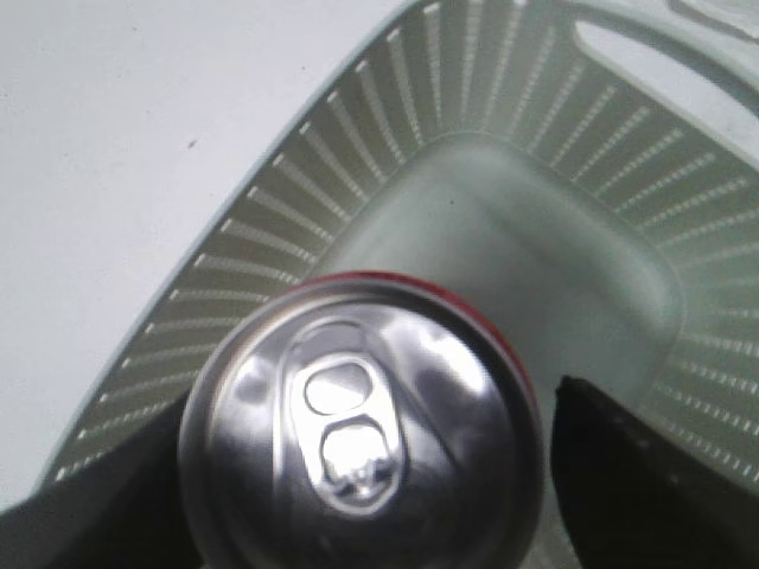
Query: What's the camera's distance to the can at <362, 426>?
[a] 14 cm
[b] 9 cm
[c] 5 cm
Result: [b]
